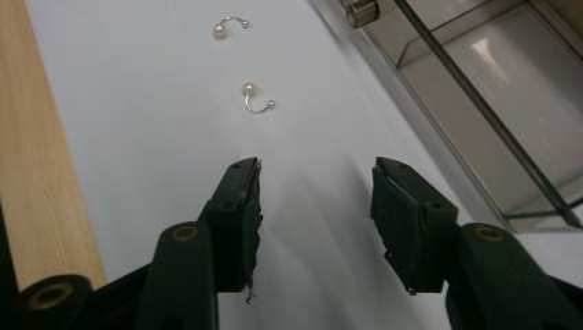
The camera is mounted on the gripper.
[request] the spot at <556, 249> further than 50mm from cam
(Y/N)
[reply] Y.
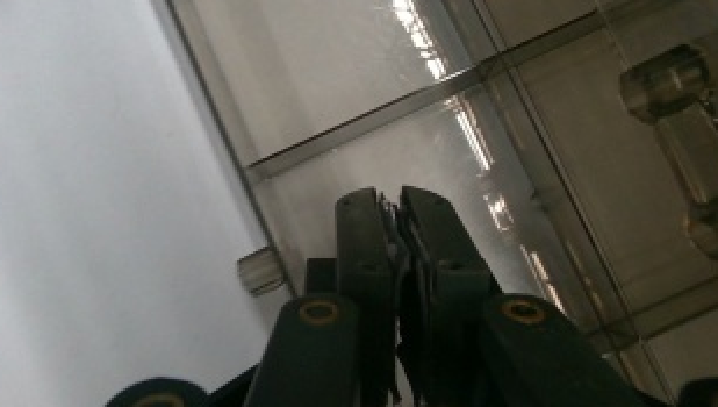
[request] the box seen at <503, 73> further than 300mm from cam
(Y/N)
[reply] N.
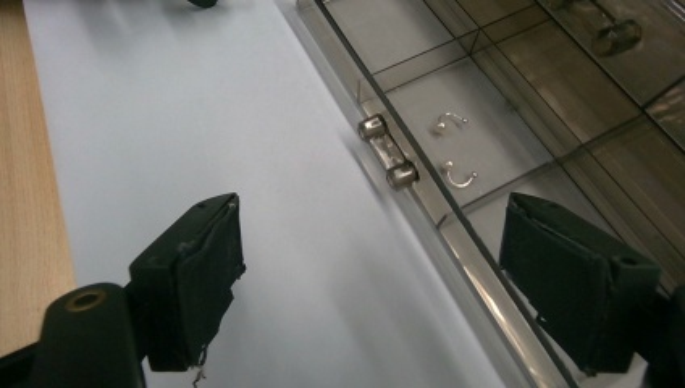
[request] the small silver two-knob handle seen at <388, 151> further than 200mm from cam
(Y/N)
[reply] N.
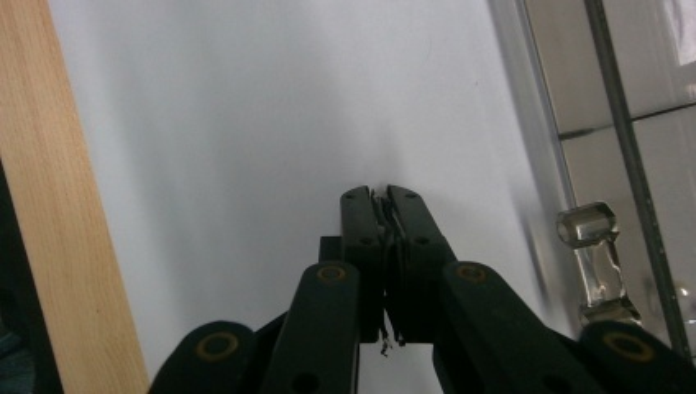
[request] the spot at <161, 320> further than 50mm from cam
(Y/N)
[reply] Y.
